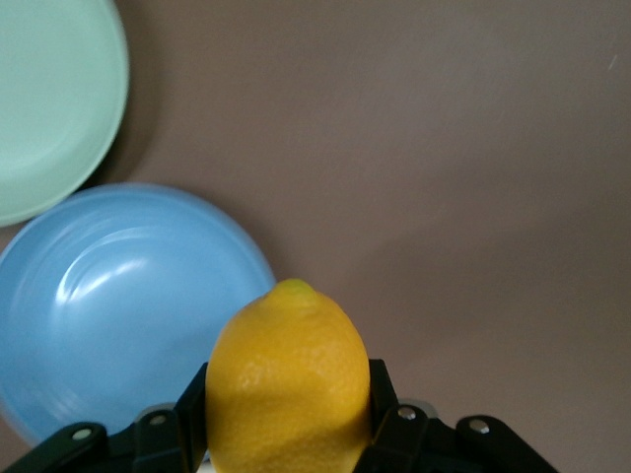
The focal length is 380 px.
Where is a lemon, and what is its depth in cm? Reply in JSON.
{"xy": [288, 374], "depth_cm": 12.0}
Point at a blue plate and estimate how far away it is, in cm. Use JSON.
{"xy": [123, 281], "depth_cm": 27.4}
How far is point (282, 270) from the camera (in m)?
0.284
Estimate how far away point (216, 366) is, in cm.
13.0
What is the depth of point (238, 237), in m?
0.270
